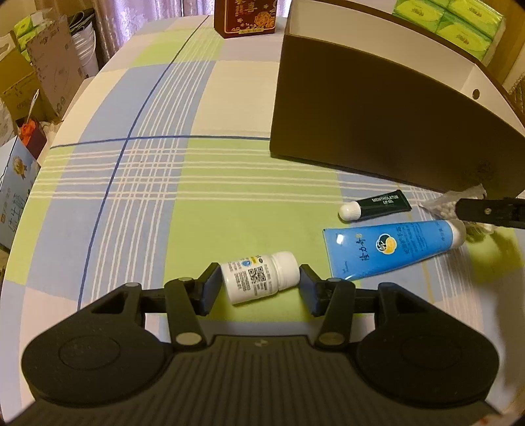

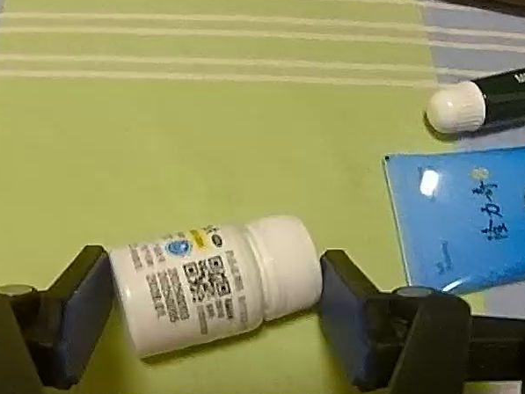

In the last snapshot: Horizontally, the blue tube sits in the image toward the right.
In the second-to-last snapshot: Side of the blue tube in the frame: right.
